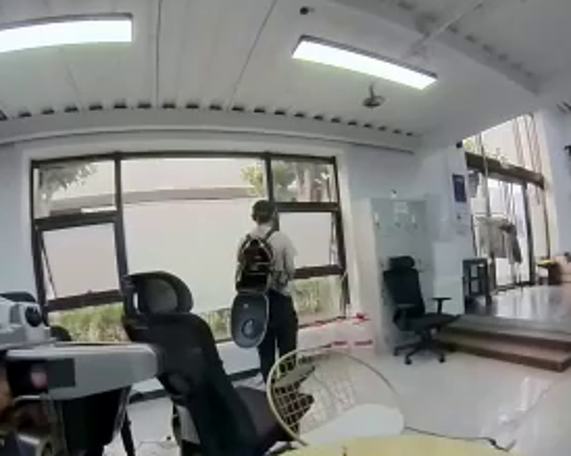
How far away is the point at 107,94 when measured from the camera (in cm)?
304.4

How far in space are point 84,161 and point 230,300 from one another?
235.6cm

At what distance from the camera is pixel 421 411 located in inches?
72.68

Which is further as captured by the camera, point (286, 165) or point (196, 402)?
point (286, 165)

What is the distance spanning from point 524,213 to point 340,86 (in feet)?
13.449

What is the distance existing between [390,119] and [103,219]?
3734 mm

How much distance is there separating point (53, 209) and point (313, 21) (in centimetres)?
320.6

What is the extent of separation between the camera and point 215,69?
2.969 meters

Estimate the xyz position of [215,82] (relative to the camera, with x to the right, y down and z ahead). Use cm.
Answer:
(-70.5, -145.9, 317.3)

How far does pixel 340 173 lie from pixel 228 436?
149.71 inches

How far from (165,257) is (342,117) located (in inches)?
109.11

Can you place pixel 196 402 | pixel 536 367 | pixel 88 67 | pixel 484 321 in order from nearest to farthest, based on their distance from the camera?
pixel 196 402 → pixel 536 367 → pixel 88 67 → pixel 484 321

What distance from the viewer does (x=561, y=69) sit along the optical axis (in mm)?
2572

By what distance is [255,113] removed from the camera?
3831 mm

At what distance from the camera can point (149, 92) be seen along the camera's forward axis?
3180mm

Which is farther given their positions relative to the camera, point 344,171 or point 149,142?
point 344,171

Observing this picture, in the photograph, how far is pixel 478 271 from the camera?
174.79 inches

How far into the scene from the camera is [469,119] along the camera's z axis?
372.6 centimetres

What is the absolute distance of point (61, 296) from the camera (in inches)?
125.04

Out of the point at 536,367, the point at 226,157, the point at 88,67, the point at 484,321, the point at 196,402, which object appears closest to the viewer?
the point at 196,402

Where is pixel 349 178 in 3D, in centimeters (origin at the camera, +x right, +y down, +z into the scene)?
(82.9, -68.2, 422.1)

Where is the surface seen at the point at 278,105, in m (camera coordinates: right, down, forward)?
(-0.103, -1.432, 3.734)

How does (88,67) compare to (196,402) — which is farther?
(88,67)
